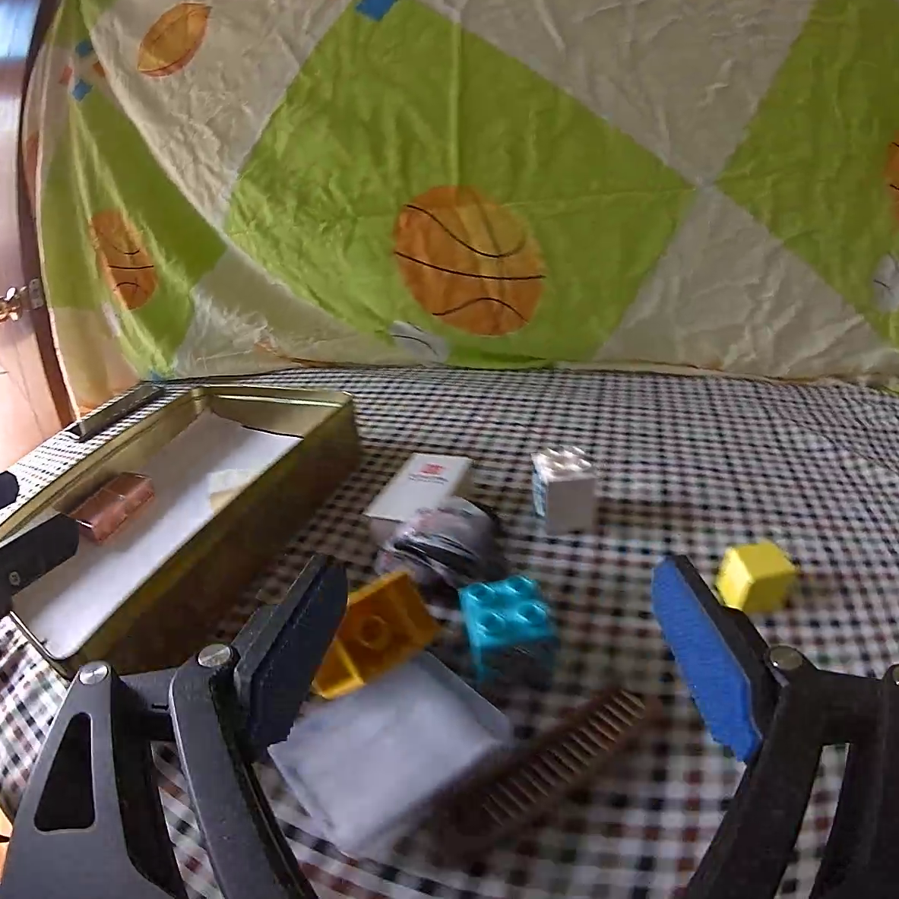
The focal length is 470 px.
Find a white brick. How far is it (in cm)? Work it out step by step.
Position in the image: (565, 493)
Opposite edges: (562, 448), (568, 534)
Size in pixels = sqrt((568 - 562)^2 + (534 - 448)^2) = 86 px
Physical size: about 5.1 cm
Depth = focal length * physical size / size in pixels = 470 * 5.1 / 86 = 27.9 cm
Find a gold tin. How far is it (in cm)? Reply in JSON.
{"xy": [311, 474], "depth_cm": 29.0}
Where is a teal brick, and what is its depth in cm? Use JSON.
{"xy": [508, 618], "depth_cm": 16.7}
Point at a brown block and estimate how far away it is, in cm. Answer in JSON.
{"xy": [113, 504], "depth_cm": 25.9}
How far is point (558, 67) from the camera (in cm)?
34.2
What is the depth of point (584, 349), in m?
0.477
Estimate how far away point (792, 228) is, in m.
0.375
